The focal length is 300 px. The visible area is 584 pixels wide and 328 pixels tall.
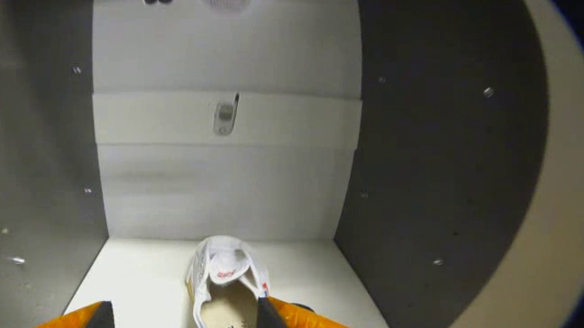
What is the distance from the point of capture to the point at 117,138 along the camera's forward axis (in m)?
0.326

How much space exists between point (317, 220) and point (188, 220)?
0.191 m

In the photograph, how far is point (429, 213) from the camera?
0.848 ft

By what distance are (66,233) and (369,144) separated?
376 mm

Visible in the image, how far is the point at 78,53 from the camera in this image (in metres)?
0.247

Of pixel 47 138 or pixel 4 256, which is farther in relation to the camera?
pixel 47 138

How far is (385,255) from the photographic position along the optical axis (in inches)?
12.57

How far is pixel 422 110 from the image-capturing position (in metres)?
0.273

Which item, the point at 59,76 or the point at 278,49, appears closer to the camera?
the point at 59,76

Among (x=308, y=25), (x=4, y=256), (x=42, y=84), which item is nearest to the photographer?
(x=4, y=256)

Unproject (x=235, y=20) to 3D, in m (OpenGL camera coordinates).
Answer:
(-0.054, 0.206, -0.326)

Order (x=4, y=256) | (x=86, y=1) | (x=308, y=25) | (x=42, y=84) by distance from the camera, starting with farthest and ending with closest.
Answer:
(x=308, y=25), (x=86, y=1), (x=42, y=84), (x=4, y=256)

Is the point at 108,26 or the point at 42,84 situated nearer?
the point at 42,84

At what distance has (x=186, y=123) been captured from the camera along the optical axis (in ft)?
1.137

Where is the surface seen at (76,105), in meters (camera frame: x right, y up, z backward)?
(-0.228, 0.080, -0.255)

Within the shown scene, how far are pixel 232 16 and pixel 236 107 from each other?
136 mm

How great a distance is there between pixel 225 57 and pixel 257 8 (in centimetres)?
8.8

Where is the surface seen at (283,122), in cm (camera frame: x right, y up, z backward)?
(-0.9, 6.1, -37.8)

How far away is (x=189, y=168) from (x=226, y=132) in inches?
2.86

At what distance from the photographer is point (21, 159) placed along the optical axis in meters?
0.154

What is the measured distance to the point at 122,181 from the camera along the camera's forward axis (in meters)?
0.345

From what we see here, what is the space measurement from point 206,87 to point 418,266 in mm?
328

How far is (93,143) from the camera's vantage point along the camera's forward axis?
12.17 inches
